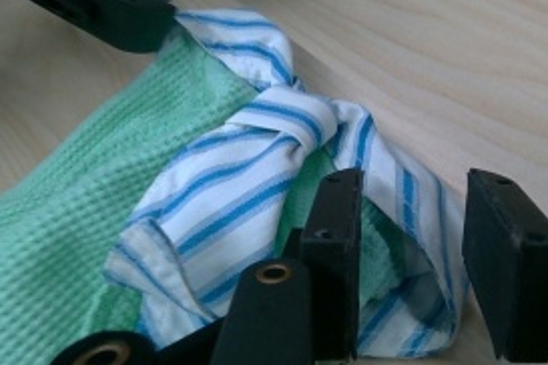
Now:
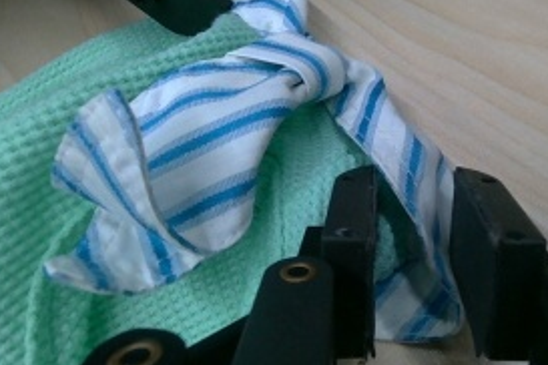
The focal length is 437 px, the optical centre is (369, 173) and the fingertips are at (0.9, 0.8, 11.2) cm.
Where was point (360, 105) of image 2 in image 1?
[352, 146]
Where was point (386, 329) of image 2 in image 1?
[389, 348]
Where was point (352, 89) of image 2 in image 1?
[345, 128]
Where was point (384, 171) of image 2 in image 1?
[380, 207]
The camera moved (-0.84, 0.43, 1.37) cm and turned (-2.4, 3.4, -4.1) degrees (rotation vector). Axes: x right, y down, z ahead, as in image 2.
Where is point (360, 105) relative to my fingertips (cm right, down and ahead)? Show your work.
In image 1: (352, 146)
Lens distortion: small
Without the rotation = (352, 146) rotated by (2.4, -3.4, 4.1) degrees = (329, 125)
Disparity in x = 329 - 360 = -31 px
Pixels from centre = 329 - 369 = -40 px
Depth = (focal length * move right - pixels from centre * move ahead) / disparity = (437 * (-0.84) - (-40) * 1.37) / (-31) = (-367.08 - (-54.8)) / (-31) = -312.28 / (-31) = 10.1 cm
Right of the camera = (x - centre x) * depth / focal length = (360 - 369) * 10.1 / 437 = -0.2 cm
Down from the camera = (y - centre y) * depth / focal length = (105 - 173) * 10.1 / 437 = -1.6 cm
From the fingertips = (right, down, depth) - fingertips = (-0.2, -1.6, 10.1) - (0.9, 0.8, 11.2) = (-1.1, -2.4, -1.1) cm
Is that point where the fingertips would close? no
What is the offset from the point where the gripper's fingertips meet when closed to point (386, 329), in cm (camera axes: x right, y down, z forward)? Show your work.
In image 1: (389, 348)
Lens distortion: small
Without the rotation = (389, 348) rotated by (2.4, -3.4, 4.1) degrees = (351, 327)
Disparity in x = 351 - 386 = -35 px
Pixels from centre = 351 - 369 = -18 px
Depth = (focal length * move right - pixels from centre * move ahead) / disparity = (437 * (-0.84) - (-18) * 1.37) / (-35) = (-367.08 - (-24.66)) / (-35) = -342.42 / (-35) = 9.8 cm
Right of the camera = (x - centre x) * depth / focal length = (386 - 369) * 9.8 / 437 = 0.4 cm
Down from the camera = (y - centre y) * depth / focal length = (329 - 173) * 9.8 / 437 = 3.5 cm
From the fingertips = (right, down, depth) - fingertips = (0.4, 3.5, 9.8) - (0.9, 0.8, 11.2) = (-0.5, 2.7, -1.4) cm
Is that point where the fingertips would close? no
